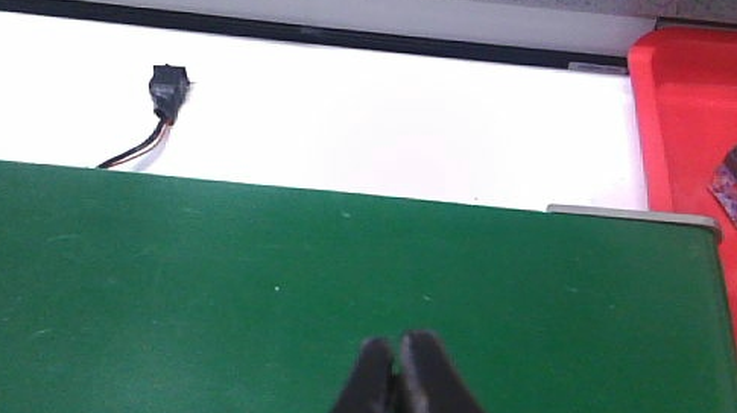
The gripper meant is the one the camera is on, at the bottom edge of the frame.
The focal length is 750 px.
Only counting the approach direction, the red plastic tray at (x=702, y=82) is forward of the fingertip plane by 14.9 in.
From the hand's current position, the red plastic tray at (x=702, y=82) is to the right.
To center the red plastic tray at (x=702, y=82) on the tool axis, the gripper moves 7.6 in right and 1.3 in down.
